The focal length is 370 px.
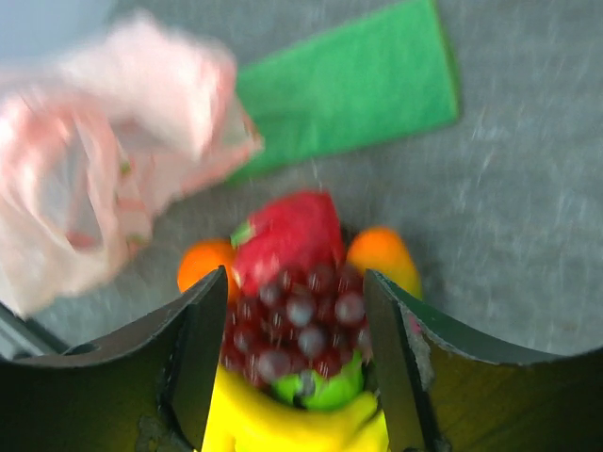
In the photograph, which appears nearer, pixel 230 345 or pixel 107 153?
pixel 107 153

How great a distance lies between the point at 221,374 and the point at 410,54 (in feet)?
1.15

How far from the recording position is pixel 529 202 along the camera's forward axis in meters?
0.32

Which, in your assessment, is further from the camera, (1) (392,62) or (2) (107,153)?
(1) (392,62)

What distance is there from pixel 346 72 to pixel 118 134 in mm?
264

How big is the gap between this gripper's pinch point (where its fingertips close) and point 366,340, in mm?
115

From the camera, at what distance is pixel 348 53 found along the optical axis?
40.6 cm

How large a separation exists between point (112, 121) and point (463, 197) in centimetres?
29.4

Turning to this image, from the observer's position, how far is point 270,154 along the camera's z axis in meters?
0.42

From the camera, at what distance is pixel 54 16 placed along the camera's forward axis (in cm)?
61.9

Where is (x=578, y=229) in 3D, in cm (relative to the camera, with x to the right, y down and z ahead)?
(23.2, 0.2, 30.3)

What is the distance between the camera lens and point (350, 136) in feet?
1.27

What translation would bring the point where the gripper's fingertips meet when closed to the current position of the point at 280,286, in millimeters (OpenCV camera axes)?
(-12, 21, 108)

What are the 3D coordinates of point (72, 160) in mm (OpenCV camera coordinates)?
(-131, -38, 210)

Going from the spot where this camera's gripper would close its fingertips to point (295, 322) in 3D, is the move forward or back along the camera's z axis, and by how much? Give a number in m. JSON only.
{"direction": "forward", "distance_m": 0.087}

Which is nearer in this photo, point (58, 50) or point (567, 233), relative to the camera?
point (567, 233)

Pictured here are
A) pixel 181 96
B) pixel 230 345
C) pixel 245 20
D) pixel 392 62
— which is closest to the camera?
pixel 181 96

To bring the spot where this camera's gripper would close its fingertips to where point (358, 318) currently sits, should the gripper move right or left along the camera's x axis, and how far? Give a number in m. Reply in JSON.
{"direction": "right", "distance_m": 0.039}

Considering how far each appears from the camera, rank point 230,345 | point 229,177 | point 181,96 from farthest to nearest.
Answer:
point 229,177
point 230,345
point 181,96

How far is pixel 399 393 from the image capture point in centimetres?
9.5

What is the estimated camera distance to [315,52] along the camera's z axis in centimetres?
42.5

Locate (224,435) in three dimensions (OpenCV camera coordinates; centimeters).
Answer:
(-6.6, 18.4, 32.2)

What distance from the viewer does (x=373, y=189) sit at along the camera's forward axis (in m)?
0.38

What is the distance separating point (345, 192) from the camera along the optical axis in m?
0.39

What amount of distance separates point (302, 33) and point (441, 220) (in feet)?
0.94

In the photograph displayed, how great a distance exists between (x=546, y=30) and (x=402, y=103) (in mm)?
145

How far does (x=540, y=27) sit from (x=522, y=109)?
84mm
